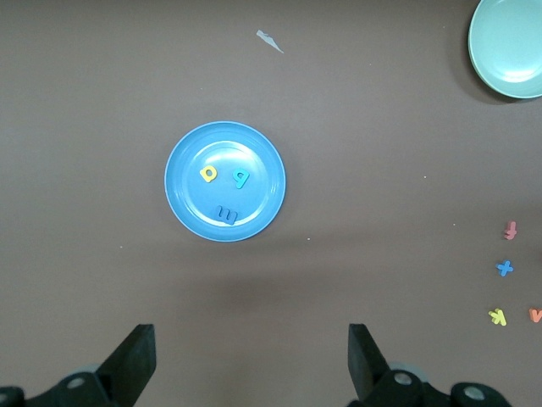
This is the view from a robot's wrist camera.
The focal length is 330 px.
> Would the blue plate go between two walls 3.2 in apart?
no
> In this picture, how far from the camera is the blue plate?
21.7 in
